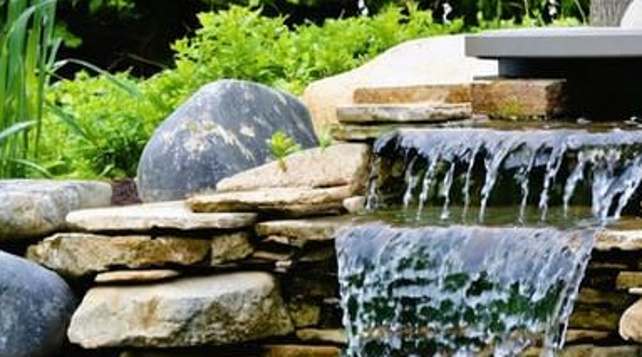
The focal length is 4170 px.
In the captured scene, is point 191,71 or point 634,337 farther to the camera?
point 191,71

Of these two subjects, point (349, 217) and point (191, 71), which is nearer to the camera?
point (349, 217)

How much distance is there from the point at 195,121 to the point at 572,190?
6.63 ft

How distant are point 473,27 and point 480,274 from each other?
869 centimetres

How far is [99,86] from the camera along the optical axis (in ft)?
66.3

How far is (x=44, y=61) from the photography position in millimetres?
16489

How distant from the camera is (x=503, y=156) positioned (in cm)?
1499

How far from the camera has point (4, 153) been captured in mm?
16108

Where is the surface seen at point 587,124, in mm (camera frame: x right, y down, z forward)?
(995, -200, 15564)

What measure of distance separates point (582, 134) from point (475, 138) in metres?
0.55

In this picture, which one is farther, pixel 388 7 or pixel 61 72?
pixel 61 72

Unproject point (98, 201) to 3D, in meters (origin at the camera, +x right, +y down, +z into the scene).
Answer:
(-0.83, 0.09, 15.54)

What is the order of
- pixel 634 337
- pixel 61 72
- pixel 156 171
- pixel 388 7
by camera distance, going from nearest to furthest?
pixel 634 337 < pixel 156 171 < pixel 388 7 < pixel 61 72

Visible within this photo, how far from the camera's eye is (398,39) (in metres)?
20.0

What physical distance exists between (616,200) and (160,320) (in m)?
1.70

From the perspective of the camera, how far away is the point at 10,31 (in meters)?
15.8

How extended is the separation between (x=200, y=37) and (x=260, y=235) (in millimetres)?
6685

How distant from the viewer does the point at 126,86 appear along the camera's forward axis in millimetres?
17267

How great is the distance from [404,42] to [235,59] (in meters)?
0.77

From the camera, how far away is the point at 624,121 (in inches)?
630

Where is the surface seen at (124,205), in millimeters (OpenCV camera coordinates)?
(-767, 105, 16287)

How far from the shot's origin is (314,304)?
14480 millimetres

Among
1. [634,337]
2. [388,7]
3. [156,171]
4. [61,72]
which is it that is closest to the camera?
[634,337]
